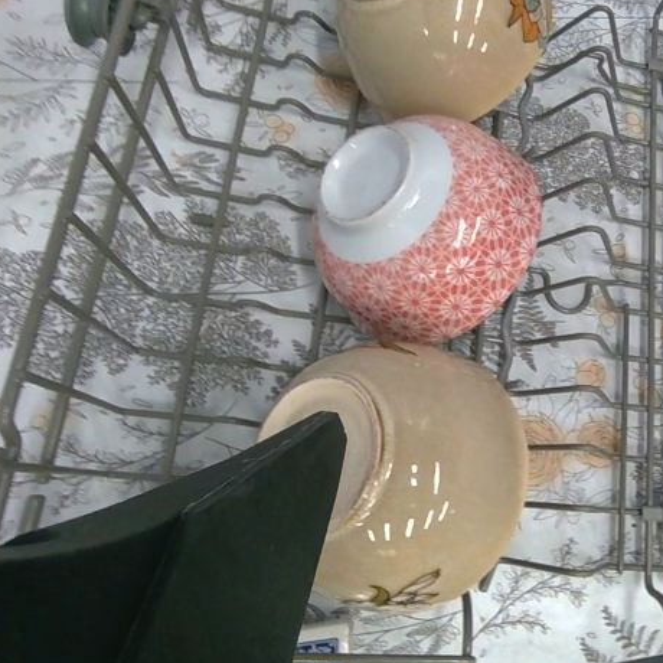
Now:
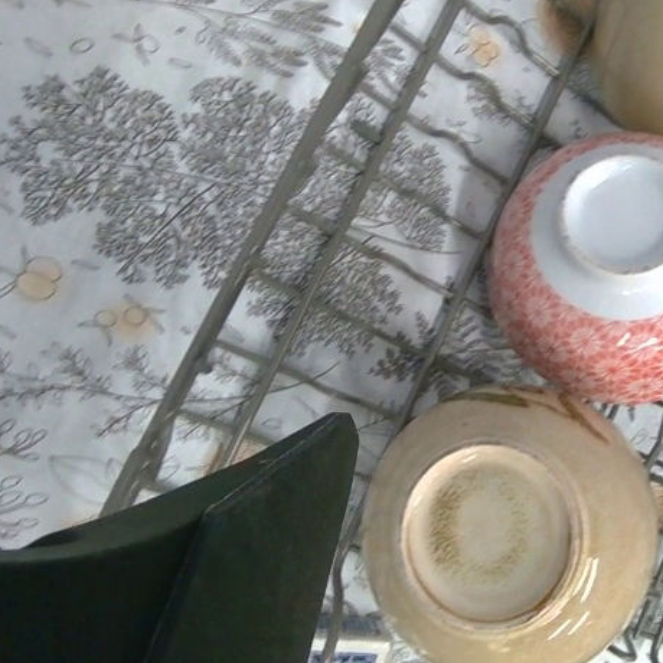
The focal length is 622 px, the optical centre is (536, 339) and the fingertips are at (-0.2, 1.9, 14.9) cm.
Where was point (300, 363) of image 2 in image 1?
[204, 410]
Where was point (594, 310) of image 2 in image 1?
[372, 258]
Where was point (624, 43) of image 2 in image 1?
[365, 73]
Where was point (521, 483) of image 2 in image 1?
[333, 403]
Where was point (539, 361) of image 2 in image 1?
[374, 327]
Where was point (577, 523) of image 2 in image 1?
[375, 414]
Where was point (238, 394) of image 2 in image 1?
[159, 449]
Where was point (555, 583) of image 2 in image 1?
[369, 469]
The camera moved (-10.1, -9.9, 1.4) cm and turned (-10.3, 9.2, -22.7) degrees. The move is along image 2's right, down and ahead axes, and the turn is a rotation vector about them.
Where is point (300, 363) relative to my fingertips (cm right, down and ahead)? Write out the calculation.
Match in image 1: (204, 410)
Lens distortion: small
Corrected for the turn = (204, 410) rotated by (10.3, -9.2, 22.7) degrees = (79, 130)
Shift in y = 130 - 363 = -233 px
Pixels from centre = 130 - 339 = -209 px
Depth = (focal length * move down - pixels from centre * move ahead) / shift = (622 * (-9.9) - (-209) * 1.4) / (-233) = (-6157.8 - (-292.6)) / (-233) = -5865.2 / (-233) = 25.2 cm
Right of the camera = (x - centre x) * depth / focal length = (300 - 536) * 25.2 / 622 = -9.6 cm
Down from the camera = (y - centre y) * depth / focal length = (363 - 339) * 25.2 / 622 = 1.0 cm
From the fingertips = (right, down, depth) - fingertips = (-9.6, 1.0, 25.2) - (-0.2, 1.9, 14.9) = (-9.4, -0.9, 10.3) cm
Would closing now pinch that exact spot? no
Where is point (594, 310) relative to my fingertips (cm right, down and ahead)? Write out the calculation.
Match in image 1: (372, 258)
Lens distortion: small
Corrected for the turn = (372, 258) rotated by (10.3, -9.2, 22.7) degrees = (324, 50)
Shift in x = 324 - 594 = -270 px
Pixels from centre = 324 - 536 = -212 px
Depth = (focal length * move right - pixels from centre * move ahead) / shift = (622 * (-10.1) - (-212) * 1.4) / (-270) = (-6282.2 - (-296.8)) / (-270) = -5985.4 / (-270) = 22.2 cm
Right of the camera = (x - centre x) * depth / focal length = (594 - 536) * 22.2 / 622 = 2.1 cm
Down from the camera = (y - centre y) * depth / focal length = (310 - 339) * 22.2 / 622 = -1.0 cm
From the fingertips = (right, down, depth) - fingertips = (2.1, -1.0, 22.2) - (-0.2, 1.9, 14.9) = (2.3, -2.9, 7.3) cm
Would closing now pinch that exact spot? no
